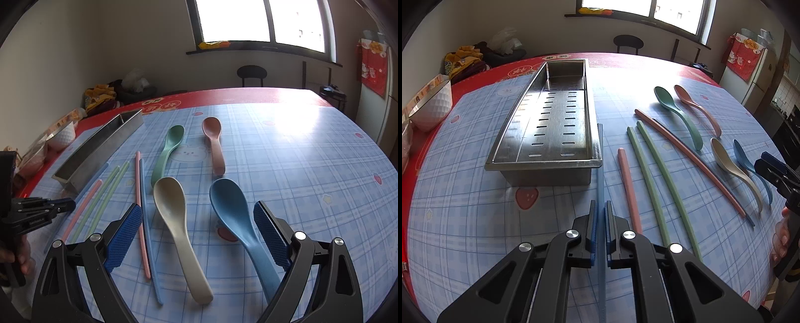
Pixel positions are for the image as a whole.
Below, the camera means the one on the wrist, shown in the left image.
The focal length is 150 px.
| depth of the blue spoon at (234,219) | 143 millimeters |
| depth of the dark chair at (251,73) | 994 millimeters |
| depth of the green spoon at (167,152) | 238 millimeters |
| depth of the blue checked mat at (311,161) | 191 millimeters |
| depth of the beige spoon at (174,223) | 146 millimeters |
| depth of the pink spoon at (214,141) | 234 millimeters |
